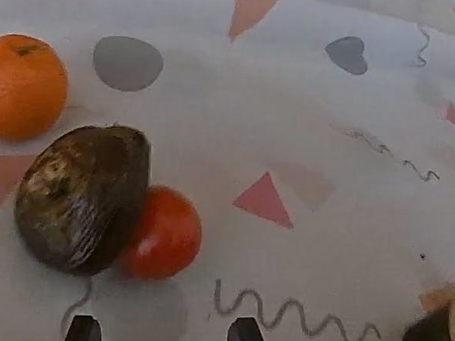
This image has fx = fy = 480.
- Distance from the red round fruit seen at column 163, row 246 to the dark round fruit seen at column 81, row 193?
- around 3.0 cm
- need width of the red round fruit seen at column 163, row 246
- around 2.1 cm
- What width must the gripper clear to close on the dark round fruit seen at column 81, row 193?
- around 3.6 cm
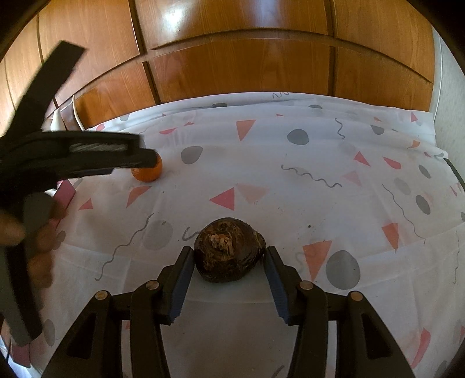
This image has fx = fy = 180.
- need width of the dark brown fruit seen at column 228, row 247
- around 3.9 cm
